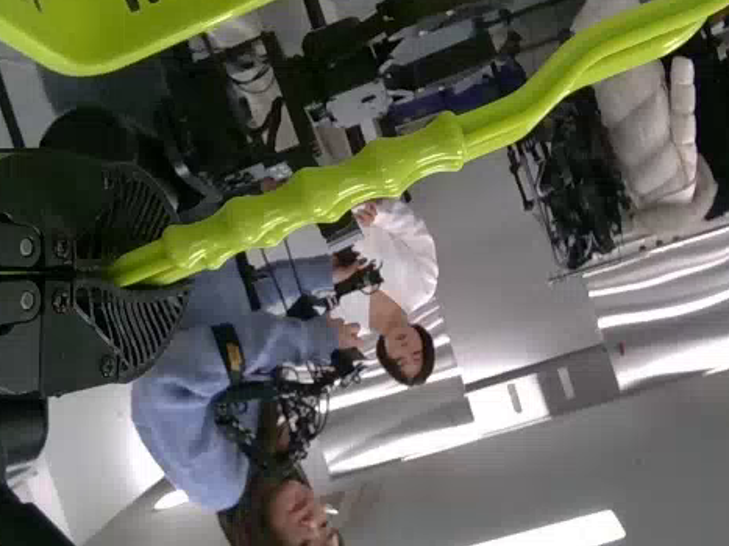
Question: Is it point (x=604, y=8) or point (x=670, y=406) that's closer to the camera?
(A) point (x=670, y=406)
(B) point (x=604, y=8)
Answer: (B)

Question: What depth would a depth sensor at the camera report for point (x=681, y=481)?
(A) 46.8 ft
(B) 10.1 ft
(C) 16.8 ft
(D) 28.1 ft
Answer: (B)

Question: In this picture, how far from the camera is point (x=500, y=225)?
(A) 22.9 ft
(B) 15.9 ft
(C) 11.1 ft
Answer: (B)

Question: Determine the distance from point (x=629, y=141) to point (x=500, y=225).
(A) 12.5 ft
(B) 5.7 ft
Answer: (B)

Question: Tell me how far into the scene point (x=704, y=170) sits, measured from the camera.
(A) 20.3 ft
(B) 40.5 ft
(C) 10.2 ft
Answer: (C)

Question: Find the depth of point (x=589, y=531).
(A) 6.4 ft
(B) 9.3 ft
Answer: (B)

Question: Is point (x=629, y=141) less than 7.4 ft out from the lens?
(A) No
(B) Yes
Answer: (A)

